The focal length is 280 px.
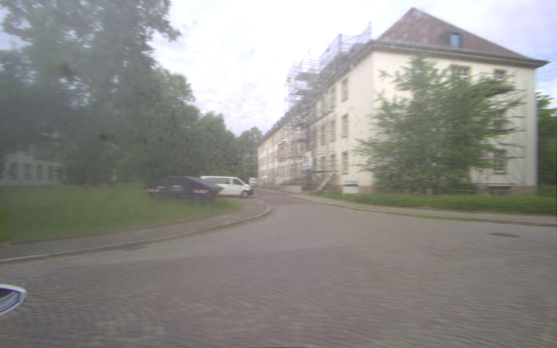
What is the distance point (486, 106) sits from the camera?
15.8 m

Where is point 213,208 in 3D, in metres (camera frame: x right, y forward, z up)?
(-3.03, 13.25, -1.31)

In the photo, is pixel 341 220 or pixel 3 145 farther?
pixel 3 145

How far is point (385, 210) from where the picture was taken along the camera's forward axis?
15183mm

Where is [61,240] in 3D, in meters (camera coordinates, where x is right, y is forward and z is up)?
(-5.80, 7.61, -1.56)

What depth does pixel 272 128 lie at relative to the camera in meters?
70.9

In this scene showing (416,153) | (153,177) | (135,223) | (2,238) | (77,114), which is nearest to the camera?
(2,238)

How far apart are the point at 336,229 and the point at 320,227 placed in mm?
614

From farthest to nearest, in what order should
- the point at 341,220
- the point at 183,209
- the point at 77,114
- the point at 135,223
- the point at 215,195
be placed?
the point at 77,114 → the point at 215,195 → the point at 183,209 → the point at 341,220 → the point at 135,223

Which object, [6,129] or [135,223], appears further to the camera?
[6,129]

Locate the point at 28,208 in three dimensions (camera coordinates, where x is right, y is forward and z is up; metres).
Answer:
(-7.34, 8.36, -0.82)

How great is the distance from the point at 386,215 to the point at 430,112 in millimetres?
8921

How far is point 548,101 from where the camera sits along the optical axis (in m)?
34.8

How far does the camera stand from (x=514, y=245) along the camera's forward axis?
6.73 meters

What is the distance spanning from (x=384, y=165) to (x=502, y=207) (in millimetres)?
6912

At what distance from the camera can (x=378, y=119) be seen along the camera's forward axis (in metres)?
19.1

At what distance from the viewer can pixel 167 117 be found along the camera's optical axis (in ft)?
128

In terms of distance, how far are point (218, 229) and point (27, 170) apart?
157ft

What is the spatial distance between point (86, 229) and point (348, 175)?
2278 cm

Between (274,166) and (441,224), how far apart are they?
5380cm

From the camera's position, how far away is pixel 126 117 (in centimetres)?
2627

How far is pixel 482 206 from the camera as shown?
13.5m

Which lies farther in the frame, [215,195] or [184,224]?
[215,195]
